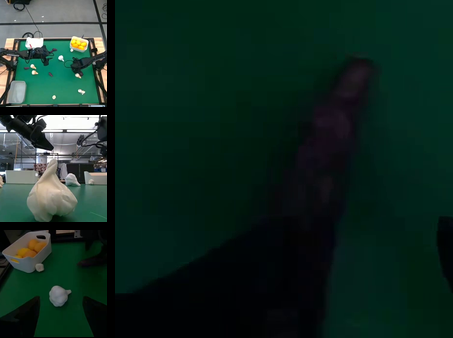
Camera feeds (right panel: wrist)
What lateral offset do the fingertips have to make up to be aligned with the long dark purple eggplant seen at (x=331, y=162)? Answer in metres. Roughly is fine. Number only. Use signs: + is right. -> -0.01
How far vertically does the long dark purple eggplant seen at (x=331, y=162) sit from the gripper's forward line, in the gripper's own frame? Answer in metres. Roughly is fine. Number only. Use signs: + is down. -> -0.02
